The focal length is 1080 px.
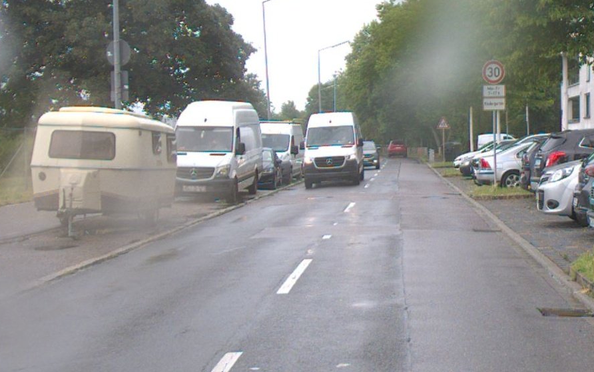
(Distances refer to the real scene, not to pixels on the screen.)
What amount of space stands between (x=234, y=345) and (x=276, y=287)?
2.75 meters

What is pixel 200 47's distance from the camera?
61796 mm

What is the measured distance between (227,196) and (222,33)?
1351 inches

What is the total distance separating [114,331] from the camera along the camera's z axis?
355 inches

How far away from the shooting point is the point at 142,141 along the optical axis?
2019cm

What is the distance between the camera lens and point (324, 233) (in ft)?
58.0

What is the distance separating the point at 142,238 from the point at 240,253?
4916mm

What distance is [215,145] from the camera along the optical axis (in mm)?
32078

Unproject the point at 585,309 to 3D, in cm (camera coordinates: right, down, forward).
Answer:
(260, 108, 956)

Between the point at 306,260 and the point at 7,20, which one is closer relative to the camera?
the point at 306,260

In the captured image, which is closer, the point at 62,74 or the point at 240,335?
the point at 240,335

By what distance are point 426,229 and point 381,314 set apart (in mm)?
8675

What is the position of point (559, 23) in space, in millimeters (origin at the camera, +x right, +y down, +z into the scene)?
(6923, -4097, 27765)

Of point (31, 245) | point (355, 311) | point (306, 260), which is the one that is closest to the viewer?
point (355, 311)

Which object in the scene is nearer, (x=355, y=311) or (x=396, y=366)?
(x=396, y=366)

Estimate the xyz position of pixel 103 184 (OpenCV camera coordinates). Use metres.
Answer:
(-3.42, -0.04, 19.79)

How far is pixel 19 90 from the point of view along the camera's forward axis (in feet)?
212

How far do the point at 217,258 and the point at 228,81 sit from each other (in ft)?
187

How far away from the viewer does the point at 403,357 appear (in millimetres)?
7490

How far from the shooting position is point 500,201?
24960 mm

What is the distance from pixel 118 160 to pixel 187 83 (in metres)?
45.7

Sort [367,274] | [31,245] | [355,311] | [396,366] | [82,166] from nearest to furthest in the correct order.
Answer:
1. [396,366]
2. [355,311]
3. [367,274]
4. [31,245]
5. [82,166]

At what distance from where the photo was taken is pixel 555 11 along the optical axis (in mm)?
26004
